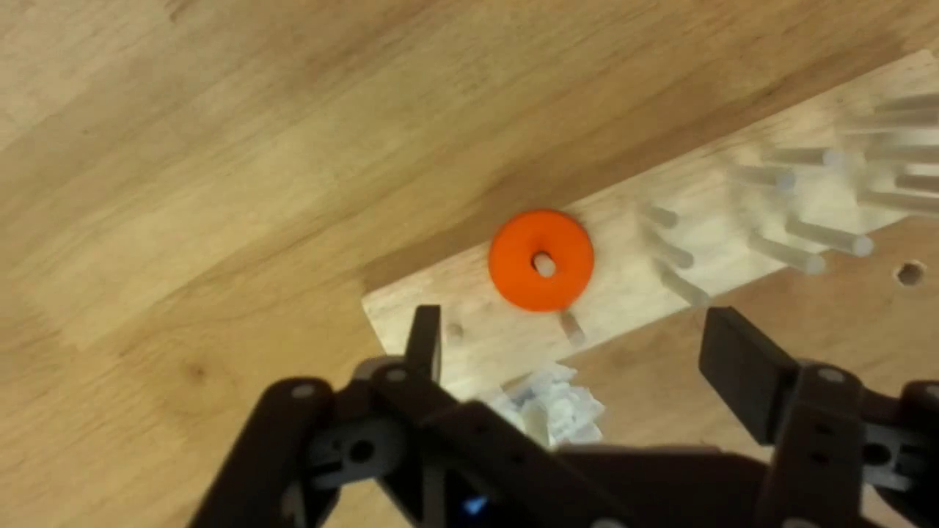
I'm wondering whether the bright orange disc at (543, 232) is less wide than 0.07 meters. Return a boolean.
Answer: true
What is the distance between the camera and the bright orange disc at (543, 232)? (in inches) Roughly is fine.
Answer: 7 inches
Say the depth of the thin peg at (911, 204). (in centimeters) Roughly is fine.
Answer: 19 centimeters
